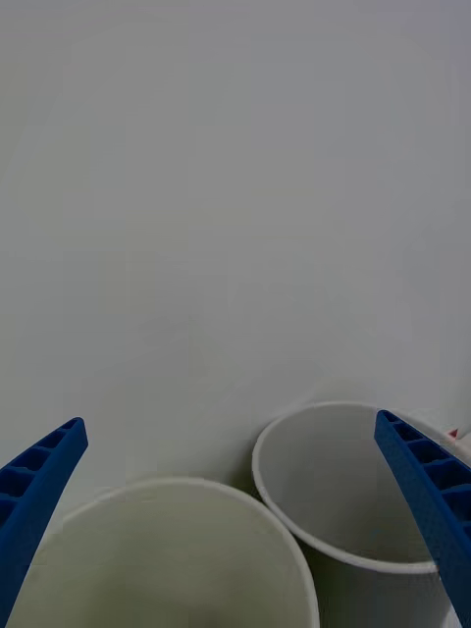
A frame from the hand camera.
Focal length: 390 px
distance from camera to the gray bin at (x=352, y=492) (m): 0.45
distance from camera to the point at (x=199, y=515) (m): 0.33
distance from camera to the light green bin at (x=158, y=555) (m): 0.34
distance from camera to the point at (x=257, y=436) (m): 0.42
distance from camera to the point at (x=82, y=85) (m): 0.24
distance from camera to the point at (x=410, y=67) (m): 0.39
